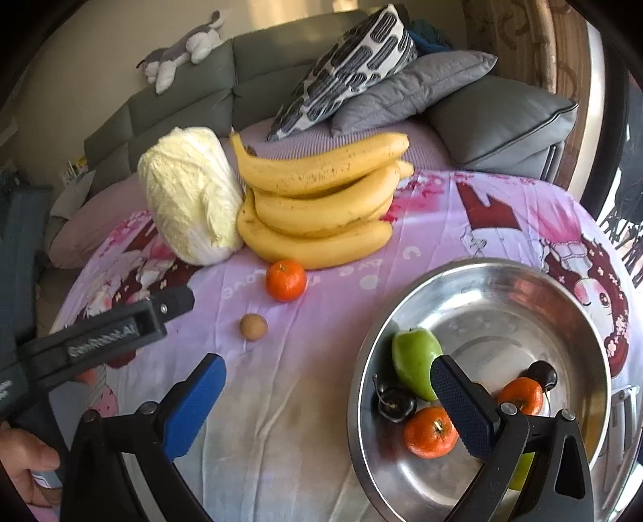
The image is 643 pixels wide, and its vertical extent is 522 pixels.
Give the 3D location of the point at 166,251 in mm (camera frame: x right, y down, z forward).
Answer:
(-259, -52, 340)

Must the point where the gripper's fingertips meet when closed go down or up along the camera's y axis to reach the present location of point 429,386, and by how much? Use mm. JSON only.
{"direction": "down", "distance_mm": 34}

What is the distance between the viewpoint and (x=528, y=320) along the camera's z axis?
0.564 feet

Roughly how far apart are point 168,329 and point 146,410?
0.22 meters

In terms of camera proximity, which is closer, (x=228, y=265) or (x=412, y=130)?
(x=228, y=265)

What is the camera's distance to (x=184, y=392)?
0.247ft

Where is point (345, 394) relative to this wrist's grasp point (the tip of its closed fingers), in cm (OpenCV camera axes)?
(1.4, 4.8, 4.5)

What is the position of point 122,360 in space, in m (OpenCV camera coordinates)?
(-0.261, 0.099, 0.225)

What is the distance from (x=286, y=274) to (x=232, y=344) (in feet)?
0.28

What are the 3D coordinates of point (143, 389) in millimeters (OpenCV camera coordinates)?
(-200, 116, 198)

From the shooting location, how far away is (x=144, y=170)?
0.539 feet

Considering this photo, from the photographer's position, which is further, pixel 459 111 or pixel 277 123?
pixel 277 123

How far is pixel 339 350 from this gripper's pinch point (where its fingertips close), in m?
0.07

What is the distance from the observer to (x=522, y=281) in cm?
17.3

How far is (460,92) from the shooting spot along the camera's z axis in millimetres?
338

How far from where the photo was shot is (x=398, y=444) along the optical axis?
0.14 meters

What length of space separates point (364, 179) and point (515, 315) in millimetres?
202

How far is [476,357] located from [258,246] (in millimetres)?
235

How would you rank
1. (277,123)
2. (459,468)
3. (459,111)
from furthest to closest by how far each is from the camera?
(277,123)
(459,111)
(459,468)

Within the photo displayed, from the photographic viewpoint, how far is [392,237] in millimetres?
269

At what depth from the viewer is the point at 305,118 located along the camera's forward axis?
18.16 inches

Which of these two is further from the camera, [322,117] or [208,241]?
[322,117]

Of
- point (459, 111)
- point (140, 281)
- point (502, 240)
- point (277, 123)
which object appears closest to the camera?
point (502, 240)

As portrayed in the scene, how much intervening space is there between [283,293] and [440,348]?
0.14 m

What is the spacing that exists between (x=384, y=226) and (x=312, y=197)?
0.08m

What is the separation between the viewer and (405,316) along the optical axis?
182 mm

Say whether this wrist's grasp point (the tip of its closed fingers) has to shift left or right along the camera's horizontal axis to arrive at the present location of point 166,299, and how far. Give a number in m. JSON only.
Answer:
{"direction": "left", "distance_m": 0.098}
